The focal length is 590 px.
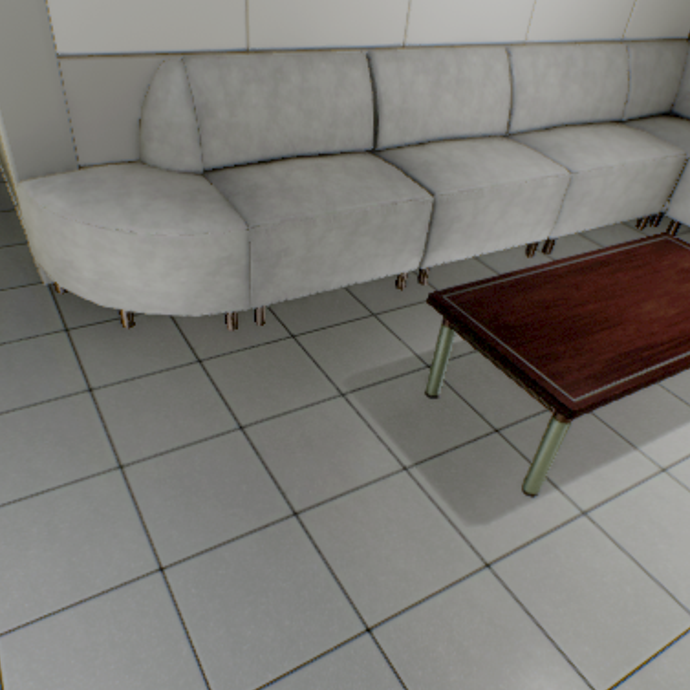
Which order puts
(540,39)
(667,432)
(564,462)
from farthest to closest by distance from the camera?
1. (540,39)
2. (667,432)
3. (564,462)

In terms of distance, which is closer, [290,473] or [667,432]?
[290,473]

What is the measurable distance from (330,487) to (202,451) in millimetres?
542

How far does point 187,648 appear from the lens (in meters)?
1.70

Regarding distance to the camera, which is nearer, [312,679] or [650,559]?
[312,679]

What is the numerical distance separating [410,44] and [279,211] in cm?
158

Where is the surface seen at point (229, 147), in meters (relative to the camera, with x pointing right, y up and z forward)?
(-0.59, 1.00, 3.07)

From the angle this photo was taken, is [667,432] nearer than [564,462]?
No

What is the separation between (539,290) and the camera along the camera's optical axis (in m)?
2.56

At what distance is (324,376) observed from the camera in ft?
9.16

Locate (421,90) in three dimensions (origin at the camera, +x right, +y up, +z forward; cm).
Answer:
(45, 149, 357)

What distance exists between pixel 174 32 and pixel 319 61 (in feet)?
2.48

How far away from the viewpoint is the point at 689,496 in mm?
2378

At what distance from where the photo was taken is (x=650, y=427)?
2707 millimetres

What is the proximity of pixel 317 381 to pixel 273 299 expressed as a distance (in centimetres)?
52

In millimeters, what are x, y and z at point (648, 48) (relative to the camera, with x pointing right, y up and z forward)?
(2265, 2192, 4539)

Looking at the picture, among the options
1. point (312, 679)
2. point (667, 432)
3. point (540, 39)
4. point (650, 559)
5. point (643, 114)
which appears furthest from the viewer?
point (643, 114)

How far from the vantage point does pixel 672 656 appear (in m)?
1.82

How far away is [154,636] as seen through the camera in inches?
67.7

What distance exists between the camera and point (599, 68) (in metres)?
4.28

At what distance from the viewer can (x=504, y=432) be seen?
259 centimetres

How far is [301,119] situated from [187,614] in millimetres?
2508

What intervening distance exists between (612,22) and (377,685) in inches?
183
